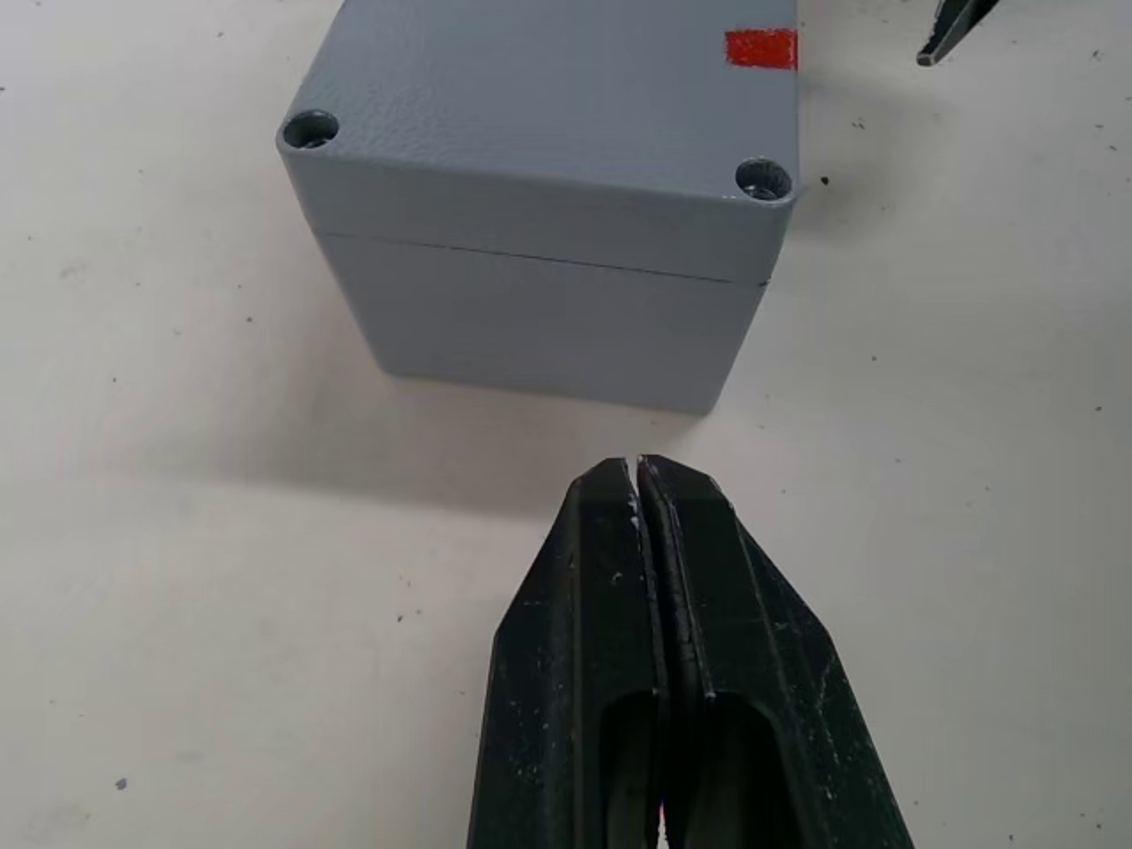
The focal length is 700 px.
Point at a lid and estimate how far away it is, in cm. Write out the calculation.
Location: (531, 122)
Endpoints: (280, 139), (796, 139)
Size in pixels = 796 − 280 = 516 px
Actual size ≈ 6.9 cm
Distance from the camera = focal length × actual size / size in pixels = 700 × 6.9 / 516 = 9.4 cm
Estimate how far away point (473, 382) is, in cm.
13.9
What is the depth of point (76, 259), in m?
0.15
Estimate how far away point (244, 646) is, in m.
0.12
